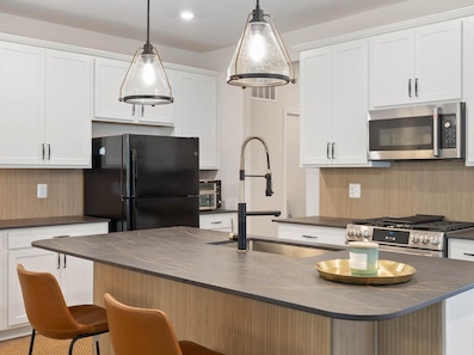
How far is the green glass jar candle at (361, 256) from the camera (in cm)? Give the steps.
Opposite edges: (363, 241), (363, 276)
Actual span ≈ 12.4 cm
Span in the image = 276 − 241 = 35 px
Focal length ≈ 550 px
Distance from the camera = focal length × actual span ÷ span in the image = 550 × 12.4 ÷ 35 = 194.9 cm
